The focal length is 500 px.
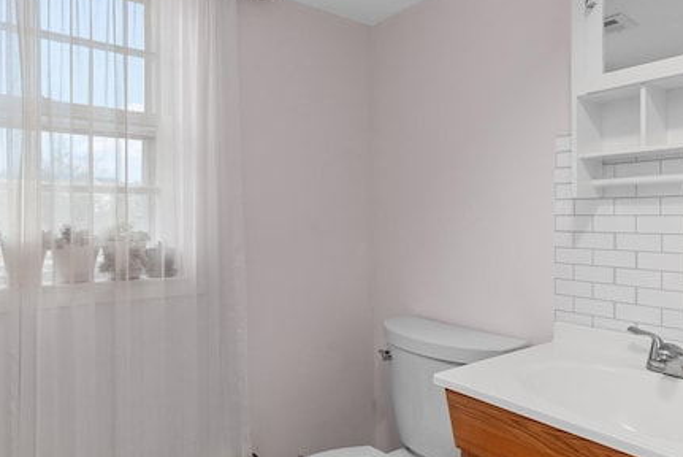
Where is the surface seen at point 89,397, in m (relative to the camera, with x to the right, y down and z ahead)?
(-0.75, 0.50, 1.50)

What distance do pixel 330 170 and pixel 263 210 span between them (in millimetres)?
368

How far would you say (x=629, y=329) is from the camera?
4.25 feet

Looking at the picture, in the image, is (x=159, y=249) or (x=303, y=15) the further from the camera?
(x=303, y=15)

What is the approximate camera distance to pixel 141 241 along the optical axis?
1.62m

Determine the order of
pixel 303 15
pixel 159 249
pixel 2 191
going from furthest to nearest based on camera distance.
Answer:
pixel 303 15 > pixel 159 249 > pixel 2 191

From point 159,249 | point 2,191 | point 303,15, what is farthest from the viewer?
point 303,15

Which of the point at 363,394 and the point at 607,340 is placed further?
the point at 363,394

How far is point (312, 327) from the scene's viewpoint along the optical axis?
2.08 metres

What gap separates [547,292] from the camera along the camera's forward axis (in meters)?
1.59

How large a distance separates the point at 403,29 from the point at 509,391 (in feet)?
5.10

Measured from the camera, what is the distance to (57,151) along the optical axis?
1464 millimetres

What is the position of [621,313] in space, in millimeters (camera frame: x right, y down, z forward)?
(801, 243, 1418)

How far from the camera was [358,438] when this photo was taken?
221 cm

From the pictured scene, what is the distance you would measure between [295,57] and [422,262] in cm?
97

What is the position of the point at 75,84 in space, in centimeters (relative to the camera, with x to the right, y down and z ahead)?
(-78, -42, 149)

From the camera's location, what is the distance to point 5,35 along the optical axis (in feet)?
4.55

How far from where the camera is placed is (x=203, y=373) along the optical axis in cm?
173

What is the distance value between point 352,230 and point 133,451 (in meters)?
1.18

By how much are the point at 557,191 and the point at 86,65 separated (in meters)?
1.47

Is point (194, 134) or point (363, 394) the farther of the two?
point (363, 394)

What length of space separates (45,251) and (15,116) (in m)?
0.38

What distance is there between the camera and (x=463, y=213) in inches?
73.4
